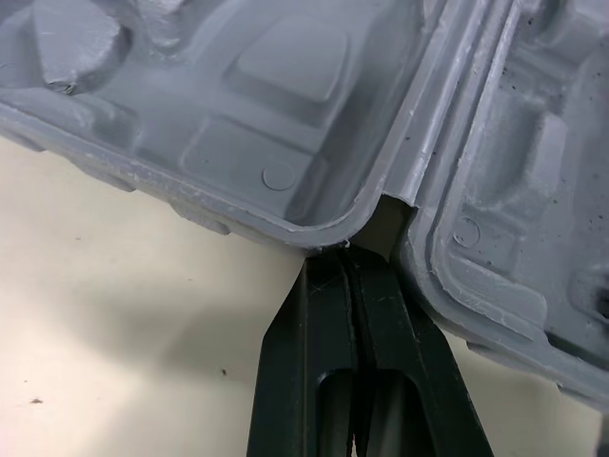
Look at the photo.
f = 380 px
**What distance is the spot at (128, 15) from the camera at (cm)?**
It's 10.3 centimetres away.

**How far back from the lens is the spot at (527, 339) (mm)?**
72 millimetres from the camera.

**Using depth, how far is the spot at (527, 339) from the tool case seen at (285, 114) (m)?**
Around 0.078 metres, point to point.

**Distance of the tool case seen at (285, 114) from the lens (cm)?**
The tool case seen at (285, 114) sits about 10.2 centimetres away.

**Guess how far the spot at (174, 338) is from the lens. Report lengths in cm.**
It's roughly 9.2 centimetres from the lens.

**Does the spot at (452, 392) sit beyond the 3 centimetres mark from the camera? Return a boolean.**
True

